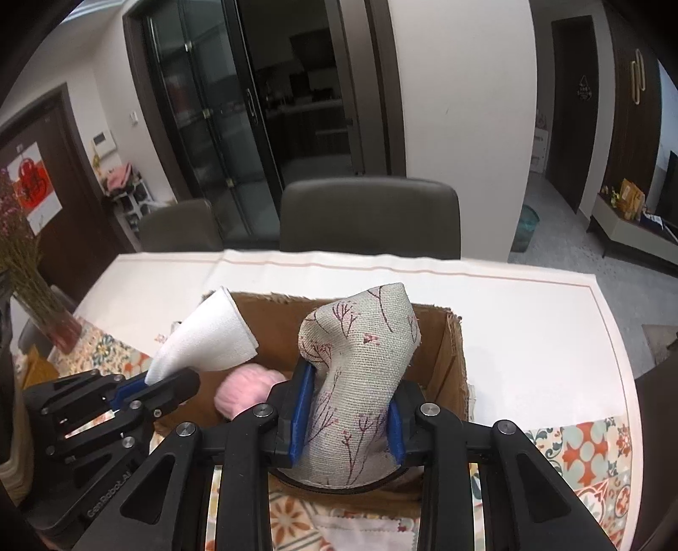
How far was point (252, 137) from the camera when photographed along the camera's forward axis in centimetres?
123.2

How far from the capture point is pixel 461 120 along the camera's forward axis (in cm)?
82.8

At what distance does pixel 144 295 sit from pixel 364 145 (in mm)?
1259

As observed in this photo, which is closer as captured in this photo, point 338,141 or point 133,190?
point 133,190

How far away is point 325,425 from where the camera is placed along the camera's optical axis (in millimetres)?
80

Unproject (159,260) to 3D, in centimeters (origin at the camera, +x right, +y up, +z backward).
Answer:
(-53.3, 9.3, -61.8)

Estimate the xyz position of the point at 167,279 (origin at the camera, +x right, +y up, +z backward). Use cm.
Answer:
(-43.4, 3.2, -54.0)

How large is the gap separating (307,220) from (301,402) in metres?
0.479

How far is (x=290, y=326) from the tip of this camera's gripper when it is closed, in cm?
12.5

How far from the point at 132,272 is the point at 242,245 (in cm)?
118.6

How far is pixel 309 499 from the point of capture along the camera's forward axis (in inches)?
8.48

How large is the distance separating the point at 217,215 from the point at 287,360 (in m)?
1.815

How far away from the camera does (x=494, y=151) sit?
0.873 m

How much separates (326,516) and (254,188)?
1684mm

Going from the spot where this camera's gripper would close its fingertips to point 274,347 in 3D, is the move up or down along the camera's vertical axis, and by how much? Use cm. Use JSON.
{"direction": "down", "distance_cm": 2.5}

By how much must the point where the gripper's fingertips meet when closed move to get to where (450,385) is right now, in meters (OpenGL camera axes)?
(0.078, -0.033, -0.045)

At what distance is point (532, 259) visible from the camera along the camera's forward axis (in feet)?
4.516

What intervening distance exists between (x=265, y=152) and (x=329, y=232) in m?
1.062

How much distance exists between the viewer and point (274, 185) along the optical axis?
141.6 centimetres

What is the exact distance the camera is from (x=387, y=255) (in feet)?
1.526

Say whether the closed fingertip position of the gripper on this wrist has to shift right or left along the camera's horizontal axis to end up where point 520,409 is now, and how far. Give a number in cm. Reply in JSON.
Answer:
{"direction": "right", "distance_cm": 21.7}

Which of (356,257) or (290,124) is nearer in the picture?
(356,257)

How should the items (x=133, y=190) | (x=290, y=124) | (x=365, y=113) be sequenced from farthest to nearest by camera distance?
(x=290, y=124) → (x=133, y=190) → (x=365, y=113)

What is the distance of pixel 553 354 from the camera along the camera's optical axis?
277 millimetres

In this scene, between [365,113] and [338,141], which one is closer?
[365,113]

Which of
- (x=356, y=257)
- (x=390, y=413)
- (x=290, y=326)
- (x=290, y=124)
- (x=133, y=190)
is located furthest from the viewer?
(x=290, y=124)

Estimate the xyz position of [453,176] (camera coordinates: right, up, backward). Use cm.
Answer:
(50.0, 52.6, -102.9)
